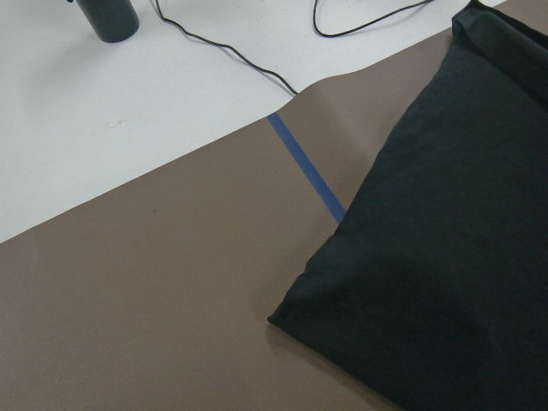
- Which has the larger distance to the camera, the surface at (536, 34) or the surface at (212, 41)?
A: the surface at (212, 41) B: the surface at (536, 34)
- A
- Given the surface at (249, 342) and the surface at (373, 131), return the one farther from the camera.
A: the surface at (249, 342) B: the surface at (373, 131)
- B
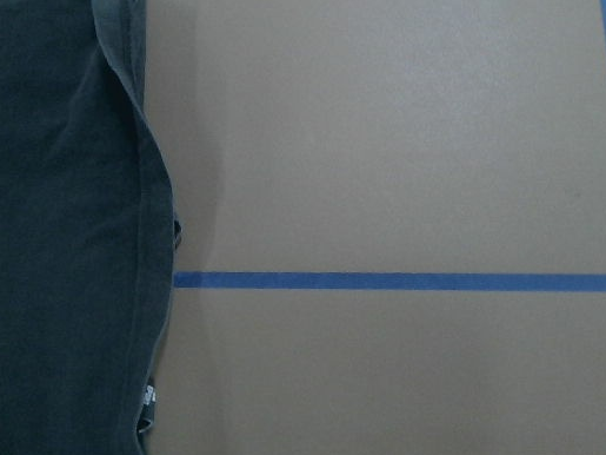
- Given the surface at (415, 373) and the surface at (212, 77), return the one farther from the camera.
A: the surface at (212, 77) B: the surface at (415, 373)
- A
